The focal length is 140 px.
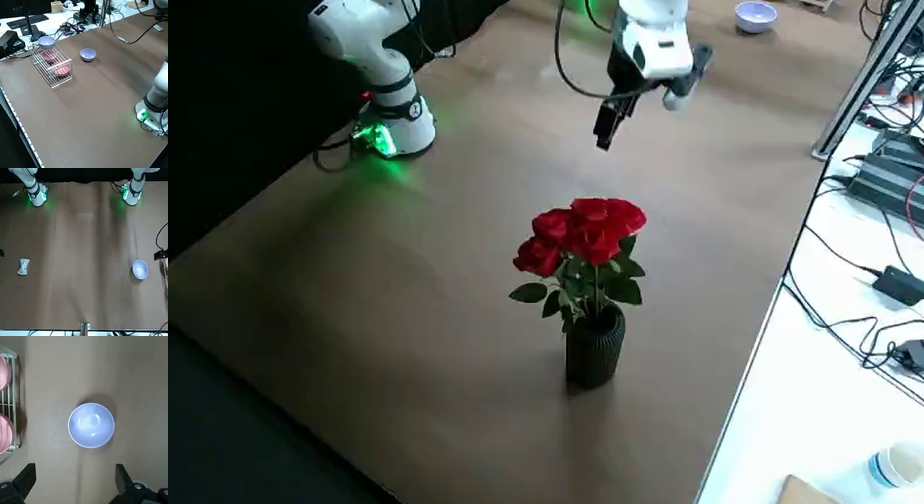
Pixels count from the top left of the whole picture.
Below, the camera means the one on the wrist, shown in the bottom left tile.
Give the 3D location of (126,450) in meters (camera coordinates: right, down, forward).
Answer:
(0.144, 0.104, 0.458)

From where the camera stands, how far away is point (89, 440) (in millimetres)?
428

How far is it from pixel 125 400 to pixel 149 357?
0.464 ft

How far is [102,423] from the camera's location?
1.407 ft

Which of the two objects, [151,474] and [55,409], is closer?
[55,409]

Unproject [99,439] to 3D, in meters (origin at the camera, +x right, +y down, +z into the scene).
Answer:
(0.048, 0.062, 0.428)

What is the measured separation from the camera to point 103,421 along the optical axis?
0.427 m

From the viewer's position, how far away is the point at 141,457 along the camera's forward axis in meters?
0.462

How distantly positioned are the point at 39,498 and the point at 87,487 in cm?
19.3

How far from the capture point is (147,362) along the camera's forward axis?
40.3 cm

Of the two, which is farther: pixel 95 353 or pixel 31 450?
pixel 31 450

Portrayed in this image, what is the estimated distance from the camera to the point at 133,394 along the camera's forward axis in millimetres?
423

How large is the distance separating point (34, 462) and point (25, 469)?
1.281 ft

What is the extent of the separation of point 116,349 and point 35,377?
25.8cm

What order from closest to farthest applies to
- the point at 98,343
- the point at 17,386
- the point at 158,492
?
1. the point at 158,492
2. the point at 98,343
3. the point at 17,386

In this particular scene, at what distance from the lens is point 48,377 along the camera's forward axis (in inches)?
16.48

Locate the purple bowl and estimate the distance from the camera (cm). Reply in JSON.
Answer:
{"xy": [91, 425], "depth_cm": 43.7}

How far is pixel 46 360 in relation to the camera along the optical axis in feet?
1.342
